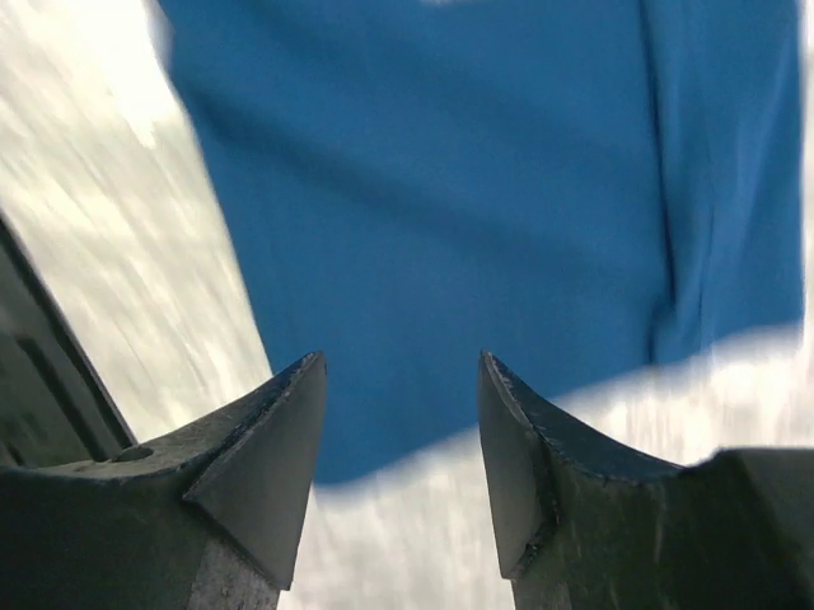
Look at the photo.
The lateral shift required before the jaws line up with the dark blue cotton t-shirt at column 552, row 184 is 8 cm to the right.
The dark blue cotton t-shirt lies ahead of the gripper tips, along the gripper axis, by 14 cm.
